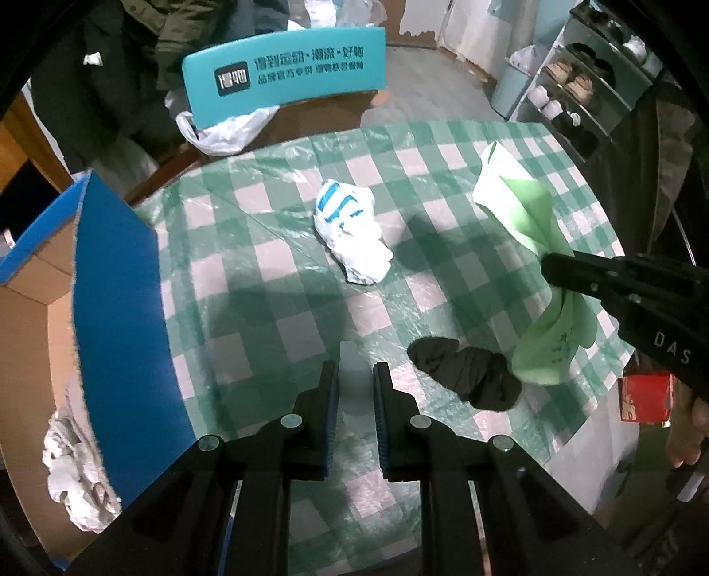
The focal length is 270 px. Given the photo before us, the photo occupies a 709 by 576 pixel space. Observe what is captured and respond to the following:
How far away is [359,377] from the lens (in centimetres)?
11.5

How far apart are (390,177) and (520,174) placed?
0.520 feet

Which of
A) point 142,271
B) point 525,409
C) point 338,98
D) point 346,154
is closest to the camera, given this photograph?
point 142,271

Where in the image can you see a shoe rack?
[590, 84]

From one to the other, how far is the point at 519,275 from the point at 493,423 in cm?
15.9

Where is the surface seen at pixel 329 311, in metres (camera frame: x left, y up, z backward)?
(0.019, -0.011, -0.219)

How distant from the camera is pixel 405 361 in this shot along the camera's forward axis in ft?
0.710

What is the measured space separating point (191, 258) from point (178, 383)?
0.346ft

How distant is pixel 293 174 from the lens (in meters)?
0.244

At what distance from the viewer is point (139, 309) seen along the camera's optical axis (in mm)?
154

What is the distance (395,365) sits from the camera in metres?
0.214

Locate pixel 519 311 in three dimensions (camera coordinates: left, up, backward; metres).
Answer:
(-0.173, -0.013, -0.244)

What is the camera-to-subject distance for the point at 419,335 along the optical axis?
0.740 feet

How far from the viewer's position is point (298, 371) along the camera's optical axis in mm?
198

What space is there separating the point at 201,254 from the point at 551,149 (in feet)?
1.693

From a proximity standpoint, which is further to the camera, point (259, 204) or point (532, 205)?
point (259, 204)

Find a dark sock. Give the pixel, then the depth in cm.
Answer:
[470,372], 21.4 cm

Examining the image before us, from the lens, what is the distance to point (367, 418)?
0.122m

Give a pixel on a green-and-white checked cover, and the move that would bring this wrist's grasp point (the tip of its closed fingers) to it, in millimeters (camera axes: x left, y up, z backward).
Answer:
[275, 284], offset (63, 47, -85)

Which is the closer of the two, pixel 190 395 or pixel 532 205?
pixel 532 205
